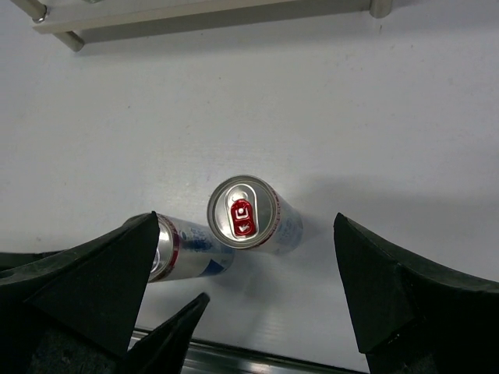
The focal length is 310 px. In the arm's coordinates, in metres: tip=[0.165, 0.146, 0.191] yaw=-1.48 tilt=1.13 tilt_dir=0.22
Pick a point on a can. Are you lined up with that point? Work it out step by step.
Can: pixel (250, 217)
Where the gripper would land if lowered straight down: (274, 234)
Gap right in the picture ≈ -0.015 m
Gap up in the picture ≈ 0.010 m
Picture right, in the arm's axes = (cos(yaw), sin(yaw)) = (cos(-1.48), sin(-1.48)) = (0.091, -0.996)
Picture up, in the arm's axes = (-sin(yaw), cos(yaw)) = (0.996, 0.091)
Move = gap right * picture right + gap up * picture up = -0.015 * (0.091, -0.996) + 0.010 * (0.996, 0.091) = (0.009, 0.016) m
Goal = tip + move = (0.165, 0.146) + (0.009, 0.016) = (0.174, 0.162) m
Length of the move = sqrt(0.009^2 + 0.016^2) = 0.018 m
Lined up (within 0.02 m)? 0.018 < 0.02, so yes
